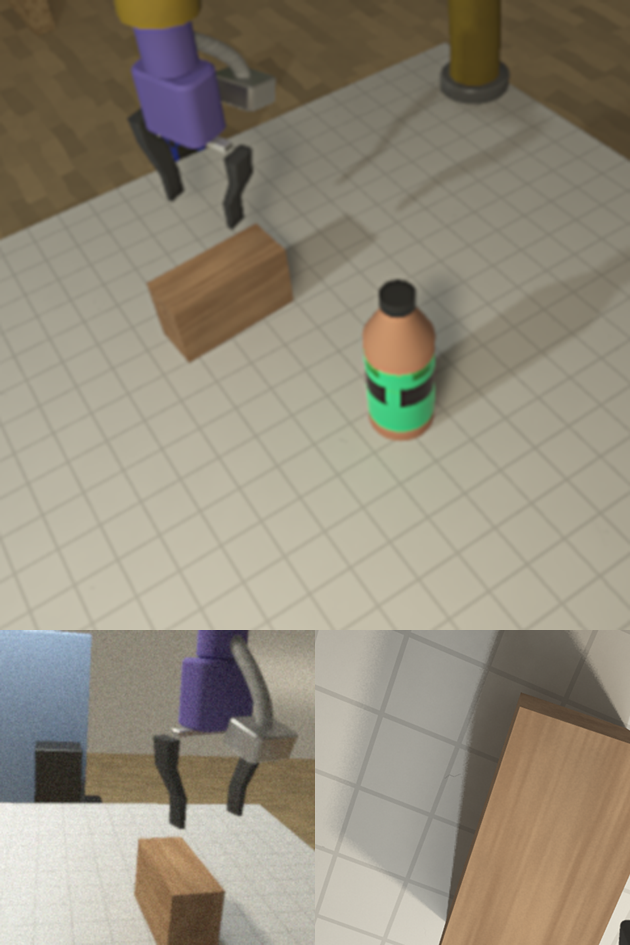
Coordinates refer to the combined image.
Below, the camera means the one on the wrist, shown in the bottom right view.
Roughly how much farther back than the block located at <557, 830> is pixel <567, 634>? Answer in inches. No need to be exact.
about 2 inches
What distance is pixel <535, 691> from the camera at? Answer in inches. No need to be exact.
about 8 inches
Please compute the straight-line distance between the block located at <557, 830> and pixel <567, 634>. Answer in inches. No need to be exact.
about 4 inches
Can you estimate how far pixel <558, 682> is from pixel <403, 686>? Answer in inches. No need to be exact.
about 3 inches
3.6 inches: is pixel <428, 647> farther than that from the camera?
yes
